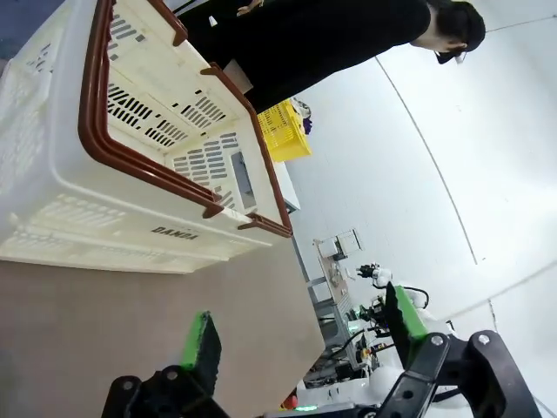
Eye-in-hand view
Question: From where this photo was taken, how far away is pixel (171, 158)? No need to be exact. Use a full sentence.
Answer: Pixel (171, 158) appears at a camera distance of 55 cm.

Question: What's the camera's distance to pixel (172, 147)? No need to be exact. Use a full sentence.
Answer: Pixel (172, 147) sits 52 cm from the camera.

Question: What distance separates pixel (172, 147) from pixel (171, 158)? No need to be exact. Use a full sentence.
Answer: The vector from pixel (172, 147) to pixel (171, 158) has a length of 3 cm.

